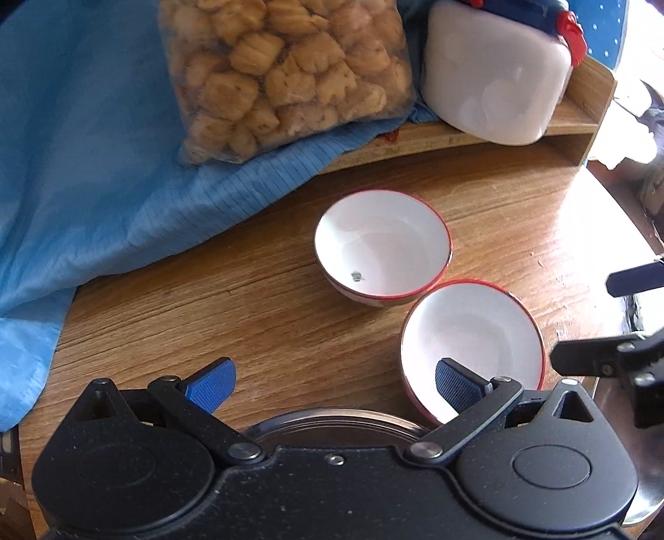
width of the white bowl near [381, 244] in scene - 9 centimeters.
the white bowl near [381, 244] camera depth - 22 centimeters.
more remote of the blue cloth near [95, 194] and the white bottle - The blue cloth.
